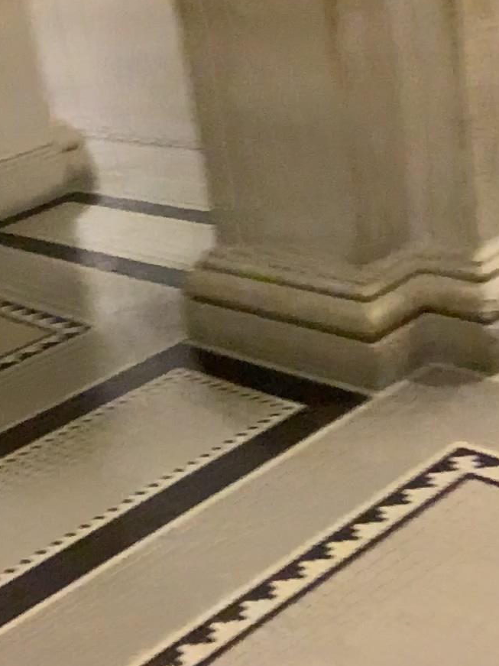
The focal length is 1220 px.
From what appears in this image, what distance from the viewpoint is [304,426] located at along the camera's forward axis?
294 centimetres

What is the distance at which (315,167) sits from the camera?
305 cm

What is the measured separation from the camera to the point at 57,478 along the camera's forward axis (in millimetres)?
2880

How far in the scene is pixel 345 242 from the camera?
3.12 metres

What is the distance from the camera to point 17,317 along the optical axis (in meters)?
3.90

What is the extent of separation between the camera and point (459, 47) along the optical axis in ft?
9.80

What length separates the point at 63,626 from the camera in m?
2.32

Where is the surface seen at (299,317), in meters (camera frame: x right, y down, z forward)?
(0.12, -0.04, 3.13)

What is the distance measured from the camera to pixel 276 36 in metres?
3.02

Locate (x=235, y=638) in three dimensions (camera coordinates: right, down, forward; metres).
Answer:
(-0.03, 0.55, 2.21)

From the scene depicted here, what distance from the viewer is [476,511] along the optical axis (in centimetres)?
249
